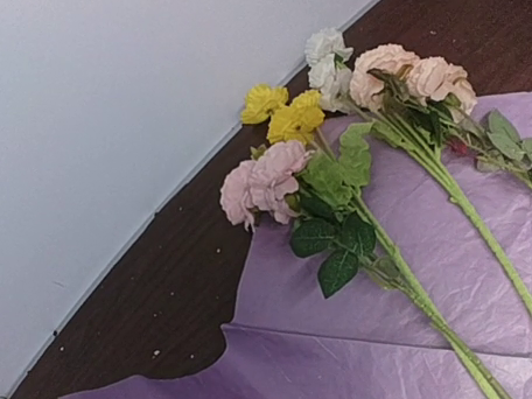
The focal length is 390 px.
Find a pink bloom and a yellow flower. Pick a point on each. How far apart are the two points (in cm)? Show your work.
Pink bloom: pixel (237, 203), depth ~ 39.3 cm
Yellow flower: pixel (264, 98), depth ~ 47.2 cm
Gap across the image ~ 14.6 cm
Depth gap = 47.2 - 39.3 = 7.9 cm
Straight-line distance = sqrt(gap across the image**2 + depth gap**2) = sqrt(14.6**2 + 7.9**2) = 16.6 cm
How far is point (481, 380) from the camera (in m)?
0.243
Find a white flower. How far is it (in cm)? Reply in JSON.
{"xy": [326, 42], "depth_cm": 44.9}
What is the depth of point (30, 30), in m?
0.337
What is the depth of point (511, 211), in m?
0.289
